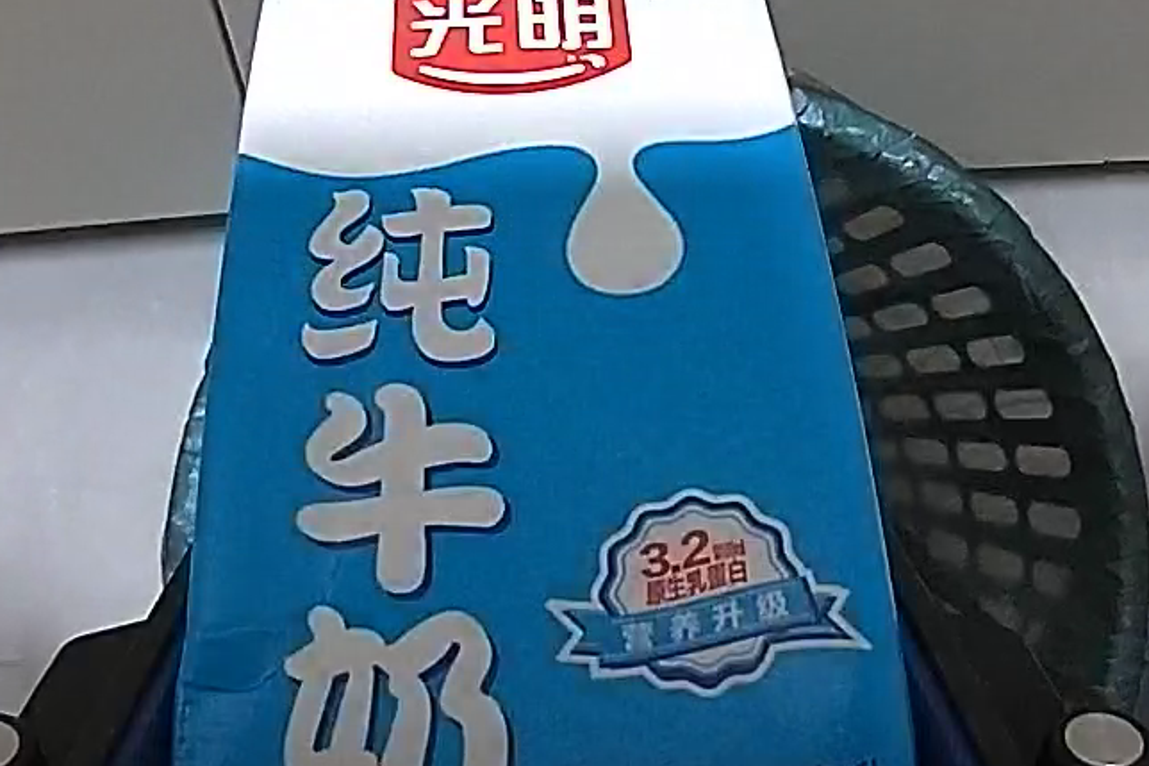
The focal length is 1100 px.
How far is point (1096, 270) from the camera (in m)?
0.593
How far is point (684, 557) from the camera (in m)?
0.093
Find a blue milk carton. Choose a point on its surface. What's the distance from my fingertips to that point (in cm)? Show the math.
Where the fingertips would meet: at (535, 556), depth ~ 13.1 cm
Blue milk carton: at (541, 591), depth ~ 9.2 cm
Ahead = object depth - fingertip depth = 9.2 - 13.1 = -3.9 cm
Right of the fingertips ~ 0.1 cm
Down from the fingertips ~ -0.7 cm
Total distance = sqrt(ahead**2 + right**2 + down**2) = sqrt((-3.9)**2 + 0.1**2 + (-0.7)**2) = 4.0 cm
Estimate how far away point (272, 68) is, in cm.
12.8
